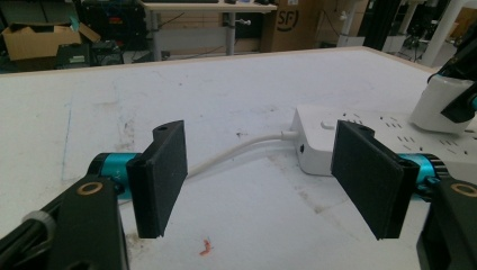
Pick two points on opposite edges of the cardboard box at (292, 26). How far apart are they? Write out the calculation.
Actual span: about 56.8 cm
Edges: (263, 26), (316, 26)
Span in the image = 316 - 263 = 53 px
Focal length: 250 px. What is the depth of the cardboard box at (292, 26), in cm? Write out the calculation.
Distance from the camera = focal length * actual span / span in the image = 250 * 56.8 / 53 = 267.9 cm
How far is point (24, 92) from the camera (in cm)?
32.3
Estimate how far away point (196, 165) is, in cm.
22.2
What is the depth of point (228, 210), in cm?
19.1
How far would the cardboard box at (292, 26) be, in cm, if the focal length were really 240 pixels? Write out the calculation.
Distance from the camera = focal length * actual span / span in the image = 240 * 56.8 / 53 = 257.2 cm
